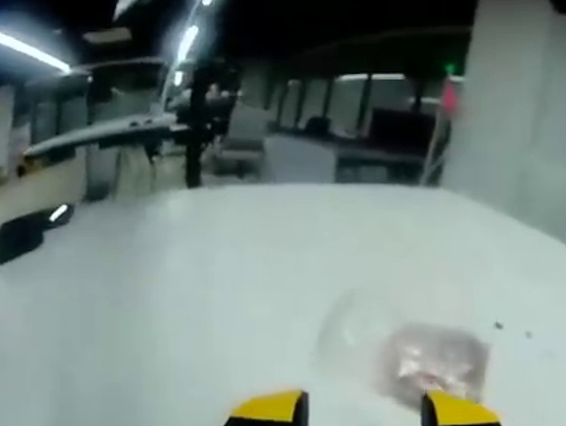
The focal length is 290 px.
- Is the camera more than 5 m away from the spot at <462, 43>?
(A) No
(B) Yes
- A
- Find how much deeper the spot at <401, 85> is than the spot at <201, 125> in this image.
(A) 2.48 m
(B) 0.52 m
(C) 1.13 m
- A
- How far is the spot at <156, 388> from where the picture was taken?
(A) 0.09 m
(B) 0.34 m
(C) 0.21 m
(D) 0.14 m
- D
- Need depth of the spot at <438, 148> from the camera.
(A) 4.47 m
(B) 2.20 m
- B
